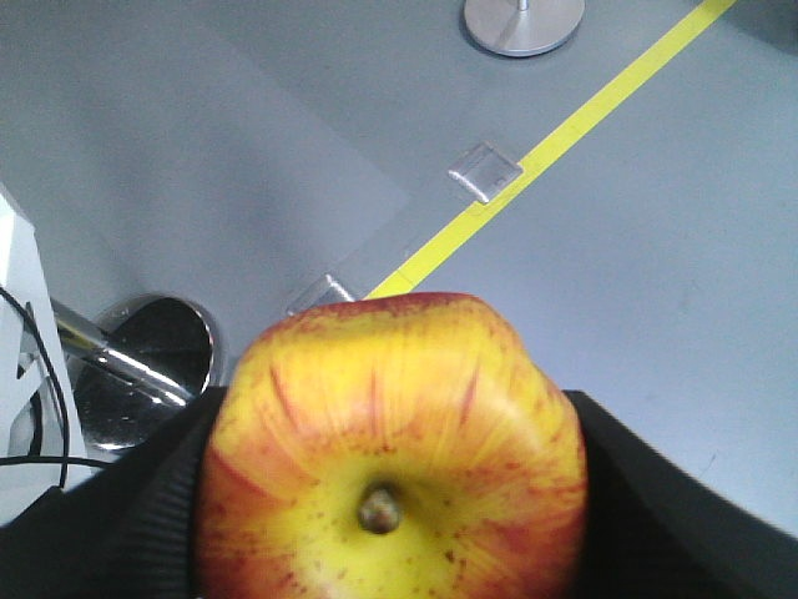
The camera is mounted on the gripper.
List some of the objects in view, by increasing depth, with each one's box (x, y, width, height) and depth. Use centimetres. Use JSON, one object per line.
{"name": "round metal stand base", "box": [72, 296, 150, 163], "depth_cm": 119.0}
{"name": "clear plastic square", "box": [287, 273, 70, 41], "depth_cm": 123.1}
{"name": "clear plastic square", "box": [448, 142, 74, 61], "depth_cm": 130.9}
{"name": "round metal stand base", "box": [464, 0, 121, 57], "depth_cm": 144.2}

